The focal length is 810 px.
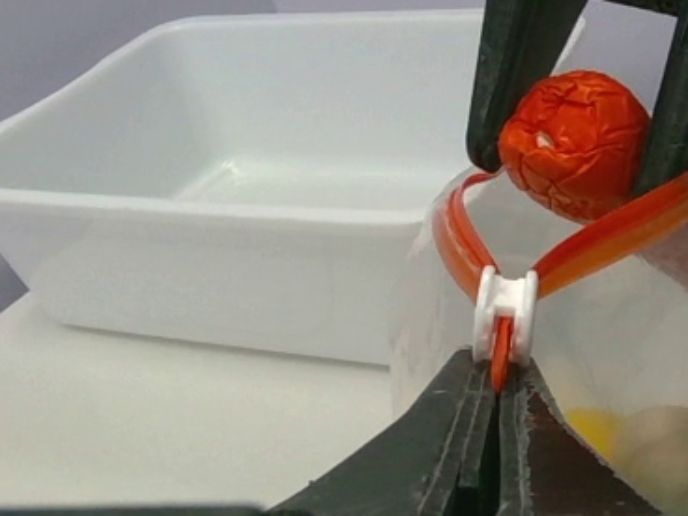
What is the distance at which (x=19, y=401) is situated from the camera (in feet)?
2.102

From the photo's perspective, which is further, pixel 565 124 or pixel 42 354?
pixel 42 354

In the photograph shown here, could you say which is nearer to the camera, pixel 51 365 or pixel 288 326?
pixel 288 326

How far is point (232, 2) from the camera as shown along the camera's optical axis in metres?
0.981

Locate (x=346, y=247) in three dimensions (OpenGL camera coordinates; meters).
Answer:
(0.003, 0.006, -0.472)

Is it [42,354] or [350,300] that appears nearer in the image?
[350,300]

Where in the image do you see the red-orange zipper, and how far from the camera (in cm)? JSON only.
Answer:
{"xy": [602, 243], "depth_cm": 16.7}

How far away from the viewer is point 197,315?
1.951 ft

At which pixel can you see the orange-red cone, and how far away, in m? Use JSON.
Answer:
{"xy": [573, 144], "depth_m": 0.183}

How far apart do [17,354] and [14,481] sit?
0.141 m

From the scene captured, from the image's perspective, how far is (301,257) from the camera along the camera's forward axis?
19.49 inches

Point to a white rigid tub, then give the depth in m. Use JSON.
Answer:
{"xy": [230, 172], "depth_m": 0.854}

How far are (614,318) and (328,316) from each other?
1.198 feet

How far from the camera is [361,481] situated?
89mm

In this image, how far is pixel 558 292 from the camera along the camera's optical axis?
16.5 cm

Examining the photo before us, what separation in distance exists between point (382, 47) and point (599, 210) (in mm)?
562

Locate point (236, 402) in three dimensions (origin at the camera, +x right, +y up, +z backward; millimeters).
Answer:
(-69, -98, -574)

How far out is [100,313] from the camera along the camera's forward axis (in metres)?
0.654

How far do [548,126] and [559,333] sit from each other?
52mm

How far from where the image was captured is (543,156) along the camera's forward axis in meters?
0.185
